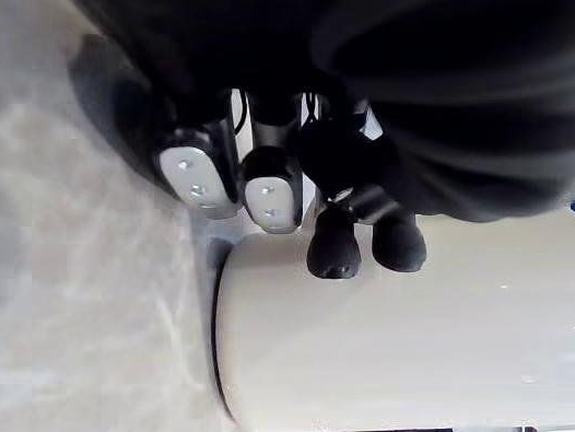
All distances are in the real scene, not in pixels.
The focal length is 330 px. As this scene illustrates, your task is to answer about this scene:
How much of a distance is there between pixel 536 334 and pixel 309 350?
3.19 inches

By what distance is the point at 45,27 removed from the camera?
73 mm

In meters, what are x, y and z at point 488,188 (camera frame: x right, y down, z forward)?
(0.037, -0.005, 0.058)

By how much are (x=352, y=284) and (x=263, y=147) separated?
0.06 m

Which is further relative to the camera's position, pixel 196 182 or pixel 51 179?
pixel 196 182

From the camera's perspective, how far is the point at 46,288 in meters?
0.07

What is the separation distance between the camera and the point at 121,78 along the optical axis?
9.4 centimetres

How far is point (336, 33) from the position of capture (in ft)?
0.18

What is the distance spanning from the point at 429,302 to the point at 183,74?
0.10 meters

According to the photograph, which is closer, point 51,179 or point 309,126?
point 51,179

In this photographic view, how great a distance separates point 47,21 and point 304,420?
0.475 feet

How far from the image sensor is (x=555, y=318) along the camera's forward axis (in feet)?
0.34

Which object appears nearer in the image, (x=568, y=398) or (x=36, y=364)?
(x=36, y=364)

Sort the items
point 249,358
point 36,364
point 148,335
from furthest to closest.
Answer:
point 249,358
point 148,335
point 36,364

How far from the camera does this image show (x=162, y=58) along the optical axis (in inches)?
2.88

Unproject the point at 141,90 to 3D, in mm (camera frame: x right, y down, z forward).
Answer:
(-41, -35, 101)

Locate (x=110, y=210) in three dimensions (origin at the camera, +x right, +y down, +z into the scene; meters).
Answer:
(-0.043, -0.001, 0.086)

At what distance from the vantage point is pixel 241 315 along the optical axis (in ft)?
0.44

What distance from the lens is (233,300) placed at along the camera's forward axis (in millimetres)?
136

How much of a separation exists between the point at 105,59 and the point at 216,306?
9.3 cm

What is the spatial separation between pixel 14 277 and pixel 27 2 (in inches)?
2.03

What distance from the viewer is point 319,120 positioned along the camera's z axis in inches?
3.74

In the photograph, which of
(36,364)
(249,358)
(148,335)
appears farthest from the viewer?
(249,358)
